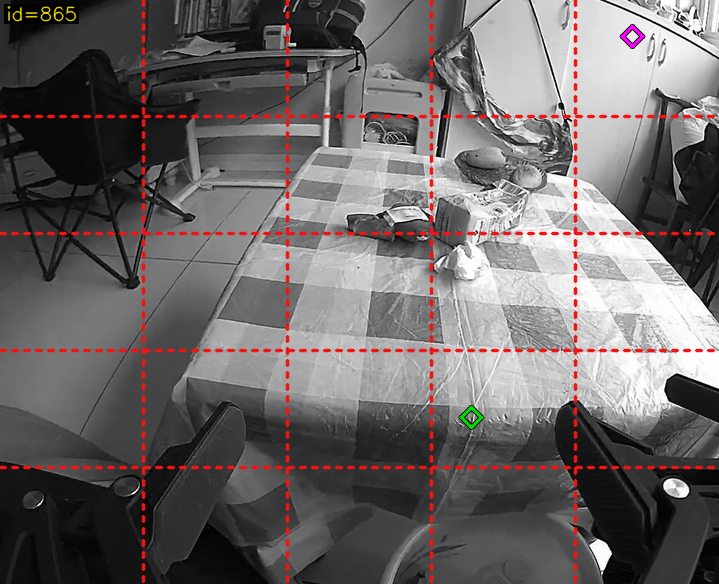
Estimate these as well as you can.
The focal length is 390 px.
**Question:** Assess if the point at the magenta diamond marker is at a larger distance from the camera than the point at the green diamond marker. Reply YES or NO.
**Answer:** YES

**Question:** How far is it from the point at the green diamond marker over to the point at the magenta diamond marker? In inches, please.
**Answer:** 61.9 in

